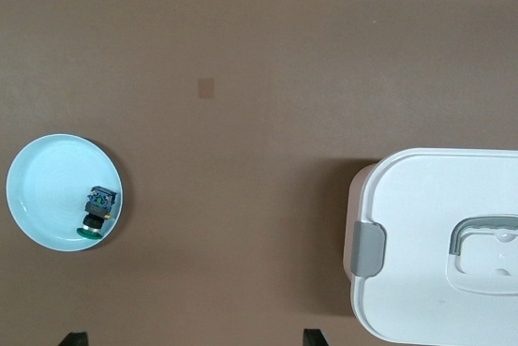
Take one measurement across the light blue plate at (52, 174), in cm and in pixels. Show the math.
True span ≈ 18.4 cm
Edges: (64, 134), (64, 250)
Span in the image = 250 − 134 = 116 px
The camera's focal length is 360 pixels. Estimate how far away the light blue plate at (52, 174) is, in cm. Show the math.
Depth = focal length × true span / span in the image = 360 × 18.4 / 116 = 57.1 cm
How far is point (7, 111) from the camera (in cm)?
56.8
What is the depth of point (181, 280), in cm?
59.8
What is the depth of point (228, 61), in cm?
54.6
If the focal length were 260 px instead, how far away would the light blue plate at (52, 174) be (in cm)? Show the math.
Depth = focal length × true span / span in the image = 260 × 18.4 / 116 = 41.2 cm
